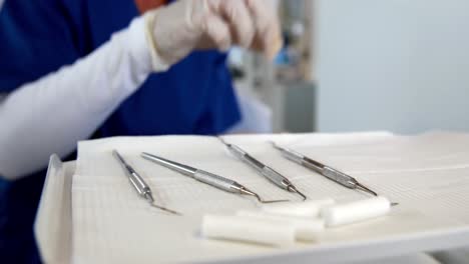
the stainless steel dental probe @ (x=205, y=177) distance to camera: 53 cm
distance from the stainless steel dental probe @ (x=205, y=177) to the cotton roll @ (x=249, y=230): 13 cm
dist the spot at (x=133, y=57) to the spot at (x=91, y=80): 6 cm
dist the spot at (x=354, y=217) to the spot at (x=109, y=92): 43 cm
